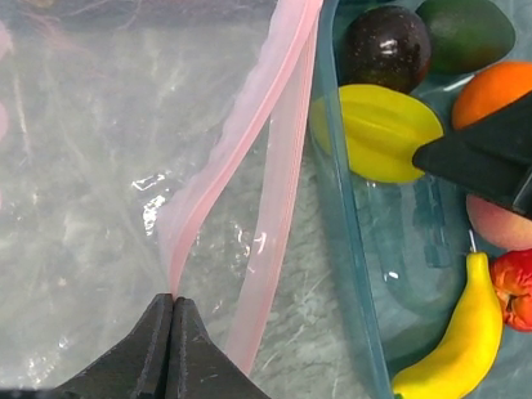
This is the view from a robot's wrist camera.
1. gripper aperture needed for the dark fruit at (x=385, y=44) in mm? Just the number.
62
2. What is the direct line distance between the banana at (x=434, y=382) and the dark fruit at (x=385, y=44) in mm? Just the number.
230
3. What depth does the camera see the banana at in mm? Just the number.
329
